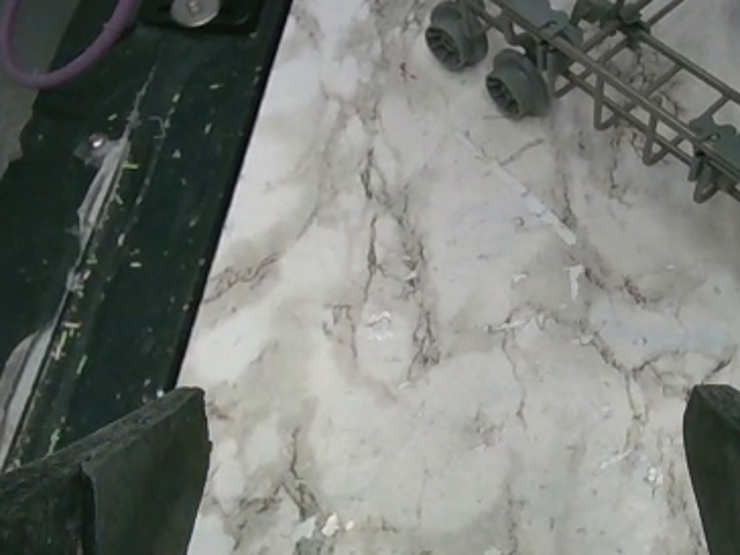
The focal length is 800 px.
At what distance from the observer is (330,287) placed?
1.266 ft

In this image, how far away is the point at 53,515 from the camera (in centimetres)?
9.9

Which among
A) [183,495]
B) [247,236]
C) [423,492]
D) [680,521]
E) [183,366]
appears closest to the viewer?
[183,495]

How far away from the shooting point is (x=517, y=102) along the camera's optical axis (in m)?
0.394

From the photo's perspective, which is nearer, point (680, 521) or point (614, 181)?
point (680, 521)

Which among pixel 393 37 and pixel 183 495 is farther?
pixel 393 37

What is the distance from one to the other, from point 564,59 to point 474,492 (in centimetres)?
20.1

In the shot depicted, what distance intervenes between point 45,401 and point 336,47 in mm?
238

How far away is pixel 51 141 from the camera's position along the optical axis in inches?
18.09

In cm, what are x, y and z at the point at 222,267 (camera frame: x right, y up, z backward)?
(-7.0, 0.5, -40.2)

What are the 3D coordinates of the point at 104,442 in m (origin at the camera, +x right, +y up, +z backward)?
(-0.037, -0.023, -0.119)

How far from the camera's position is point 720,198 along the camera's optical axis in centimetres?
36.8

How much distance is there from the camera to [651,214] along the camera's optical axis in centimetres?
37.1

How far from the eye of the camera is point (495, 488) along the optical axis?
325 millimetres

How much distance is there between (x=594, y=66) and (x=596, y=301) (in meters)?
0.104

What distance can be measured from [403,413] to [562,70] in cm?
17.8

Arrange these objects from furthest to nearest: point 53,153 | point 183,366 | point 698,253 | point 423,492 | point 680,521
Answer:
1. point 53,153
2. point 183,366
3. point 698,253
4. point 423,492
5. point 680,521

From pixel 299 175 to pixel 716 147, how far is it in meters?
0.211

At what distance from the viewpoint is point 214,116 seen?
1.478 ft

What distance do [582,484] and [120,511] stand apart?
0.241 meters

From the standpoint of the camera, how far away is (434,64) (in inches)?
17.33

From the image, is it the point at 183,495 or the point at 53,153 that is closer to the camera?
the point at 183,495

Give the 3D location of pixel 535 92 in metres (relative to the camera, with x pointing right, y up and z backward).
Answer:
(0.082, 0.091, -0.390)
